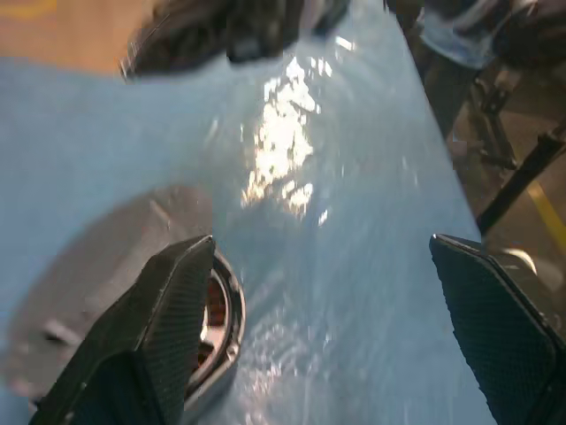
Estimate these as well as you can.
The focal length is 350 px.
Operator: Depth of pixel x=133, y=392 from the viewer, in inches?
Robot: Pixel x=133, y=392 appears at a camera distance of 2.4in.
Operator: How far does the camera sit from pixel x=363, y=50, in inches?
Robot: Looking through the camera, pixel x=363, y=50 is about 17.7in away.
Operator: Guess how far pixel x=122, y=107 is from the lens. (Unit: inches)
Robot: Pixel x=122, y=107 sits 11.6in from the camera.
Operator: What's the distance to pixel x=5, y=266 from the camera position, in inches?
Robot: From the viewpoint of this photo, pixel x=5, y=266 is 7.1in away.
